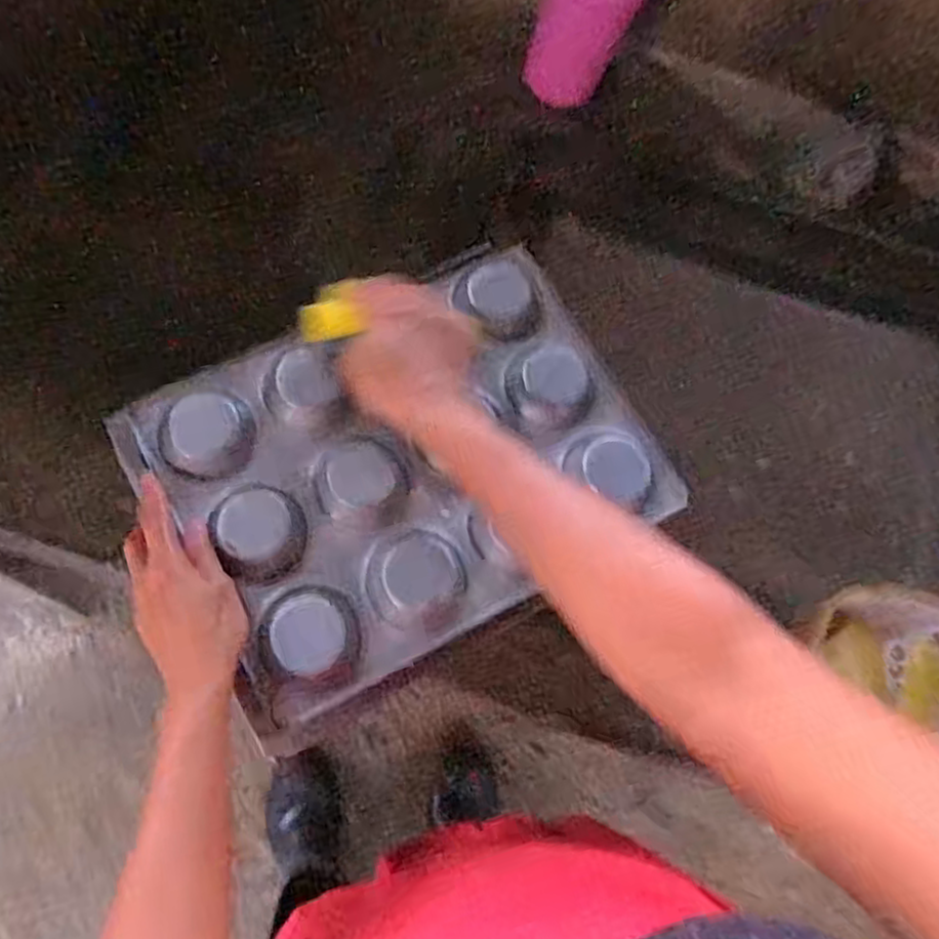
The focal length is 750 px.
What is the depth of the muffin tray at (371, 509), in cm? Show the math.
Endpoints: (239, 702), (685, 481)
Actual span ≈ 34.1 cm
Span in the image = √((685 - 239)² + (702 - 481)²) = 498 px
Distance from the camera = focal length × actual span / span in the image = 750 × 34.1 / 498 = 51.4 cm
